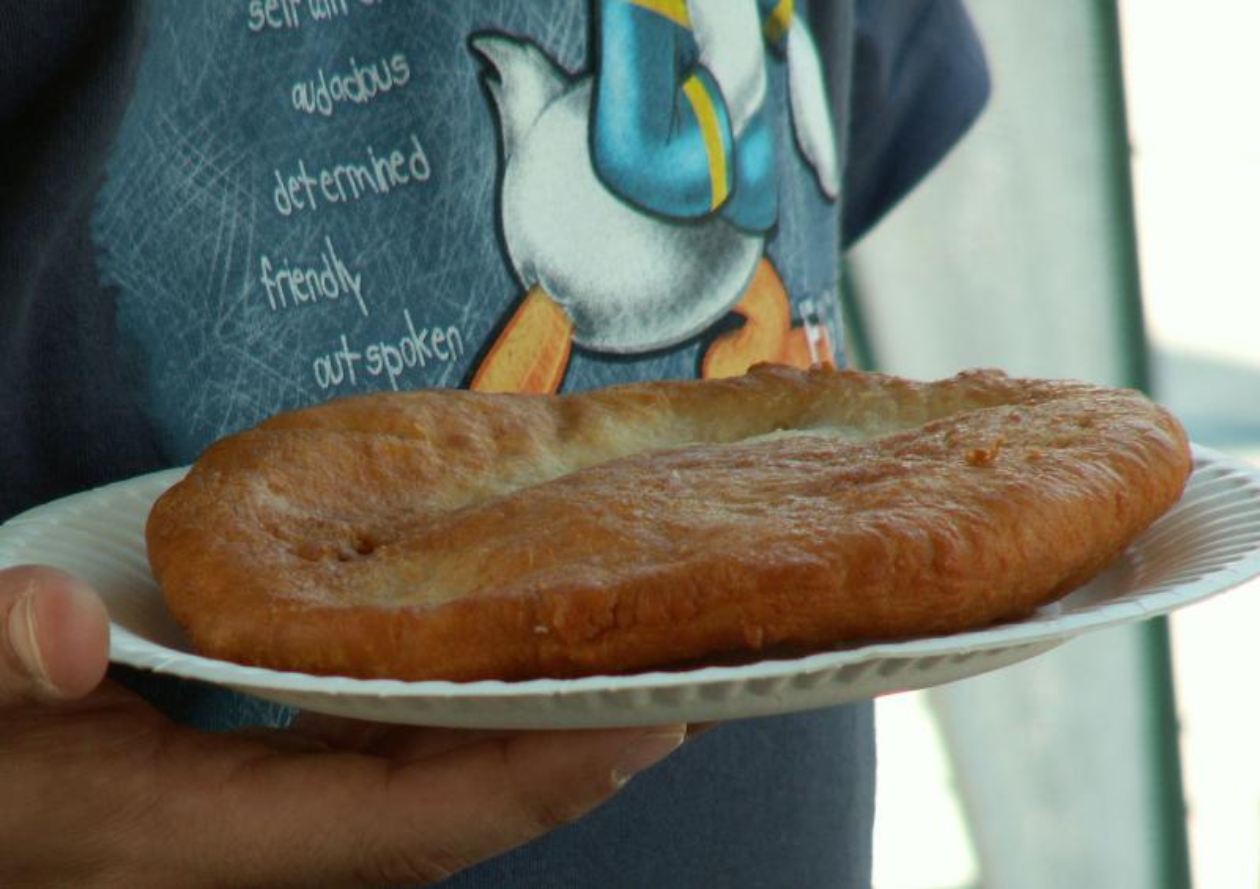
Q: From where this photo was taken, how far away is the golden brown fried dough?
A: About 0.396m.
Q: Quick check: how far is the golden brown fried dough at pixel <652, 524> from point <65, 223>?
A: About 0.159m.
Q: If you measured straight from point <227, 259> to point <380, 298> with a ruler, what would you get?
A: About 0.037m.
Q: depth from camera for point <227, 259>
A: About 0.489m.
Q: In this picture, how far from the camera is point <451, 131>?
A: About 0.511m.
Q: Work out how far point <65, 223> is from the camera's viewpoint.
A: About 0.467m.
